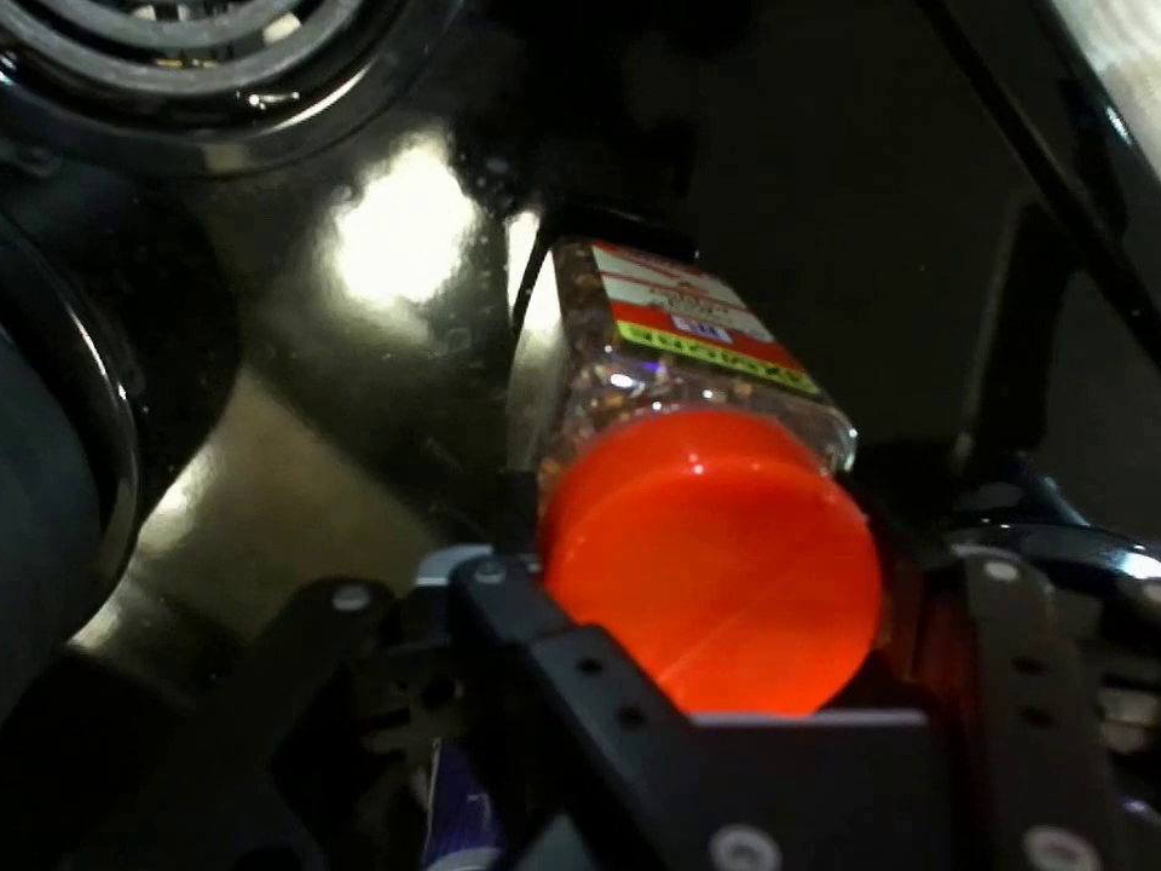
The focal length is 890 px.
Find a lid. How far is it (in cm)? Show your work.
Location: (704, 534)
Edges: (590, 449), (856, 669)
Span in pixels = √((856 - 590)² + (669 - 449)²) = 345 px
Physical span ≈ 5.7 cm
Distance = focal length · physical span / span in pixels = 890 · 5.7 / 345 = 14.7 cm
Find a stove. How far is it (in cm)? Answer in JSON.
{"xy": [279, 171], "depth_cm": 27.7}
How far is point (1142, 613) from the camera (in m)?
0.11
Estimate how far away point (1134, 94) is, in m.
0.34
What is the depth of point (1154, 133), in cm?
34.7
